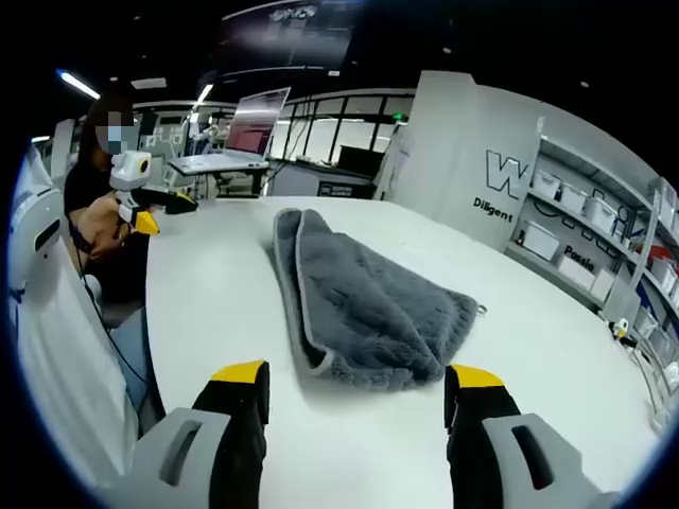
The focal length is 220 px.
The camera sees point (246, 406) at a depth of 6cm.
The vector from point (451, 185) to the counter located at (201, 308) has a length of 288cm.
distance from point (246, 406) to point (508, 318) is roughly 48cm
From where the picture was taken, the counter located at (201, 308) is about 22cm away.
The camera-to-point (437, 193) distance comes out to 263cm.
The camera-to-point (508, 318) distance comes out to 37cm.
